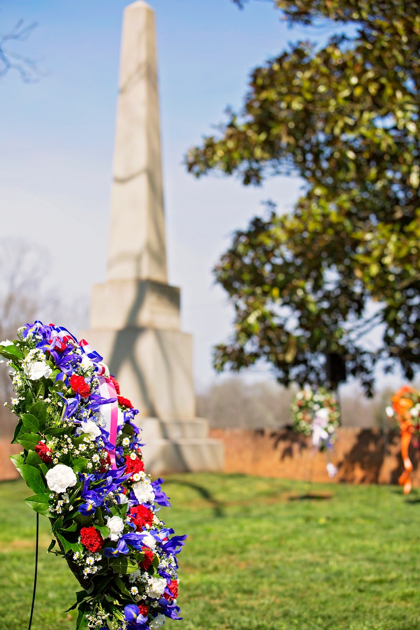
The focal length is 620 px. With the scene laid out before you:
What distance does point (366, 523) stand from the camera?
25.2 feet

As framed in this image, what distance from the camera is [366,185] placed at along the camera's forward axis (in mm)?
12828

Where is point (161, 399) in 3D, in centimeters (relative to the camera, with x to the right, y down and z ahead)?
(-97, 168, 1241)

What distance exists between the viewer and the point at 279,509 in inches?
360

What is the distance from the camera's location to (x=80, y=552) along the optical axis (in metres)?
2.28

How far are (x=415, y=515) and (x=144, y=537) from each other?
6.72 m

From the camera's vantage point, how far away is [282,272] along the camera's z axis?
12.5 metres

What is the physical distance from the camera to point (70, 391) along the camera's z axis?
2468 mm

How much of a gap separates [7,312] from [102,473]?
2341 cm

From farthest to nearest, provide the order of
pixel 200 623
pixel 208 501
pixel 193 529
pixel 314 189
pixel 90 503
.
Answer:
1. pixel 314 189
2. pixel 208 501
3. pixel 193 529
4. pixel 200 623
5. pixel 90 503

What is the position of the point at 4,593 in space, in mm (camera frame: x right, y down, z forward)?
(-1597, 2166, 4838)

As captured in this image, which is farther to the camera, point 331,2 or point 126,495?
point 331,2

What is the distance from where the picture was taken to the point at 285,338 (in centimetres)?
1277

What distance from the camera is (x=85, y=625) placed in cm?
232

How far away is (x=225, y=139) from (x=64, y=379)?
12.2 m

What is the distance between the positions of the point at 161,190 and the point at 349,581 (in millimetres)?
9727

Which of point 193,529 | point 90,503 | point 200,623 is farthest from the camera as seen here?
point 193,529

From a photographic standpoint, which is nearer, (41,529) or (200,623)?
(200,623)

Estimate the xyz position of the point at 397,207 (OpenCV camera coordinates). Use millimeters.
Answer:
(3889, -2222, 12930)

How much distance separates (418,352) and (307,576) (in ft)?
29.4

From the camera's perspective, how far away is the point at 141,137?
13.0 meters

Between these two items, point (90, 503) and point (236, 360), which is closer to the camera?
point (90, 503)

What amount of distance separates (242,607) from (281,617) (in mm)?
375
